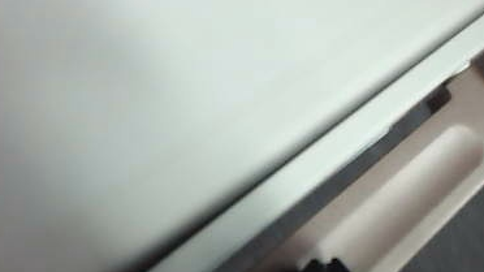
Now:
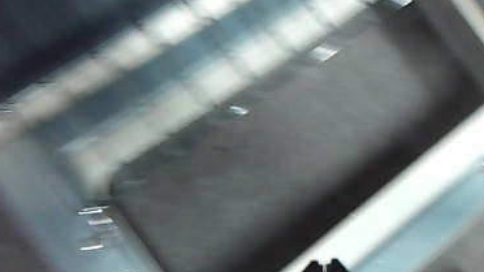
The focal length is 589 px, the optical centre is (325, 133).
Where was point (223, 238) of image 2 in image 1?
out of view
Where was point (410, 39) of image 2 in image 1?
hidden
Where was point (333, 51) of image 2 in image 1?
out of view
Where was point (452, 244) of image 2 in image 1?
out of view
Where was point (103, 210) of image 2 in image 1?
out of view
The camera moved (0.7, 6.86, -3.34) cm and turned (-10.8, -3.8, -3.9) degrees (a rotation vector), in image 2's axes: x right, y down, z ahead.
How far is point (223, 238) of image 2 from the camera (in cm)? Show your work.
Same point in image 1: out of view, so can't triangulate
Depth ≈ 33.0 cm
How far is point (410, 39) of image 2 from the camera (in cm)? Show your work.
Same point in image 1: hidden, so can't triangulate
Depth ≈ 38.2 cm
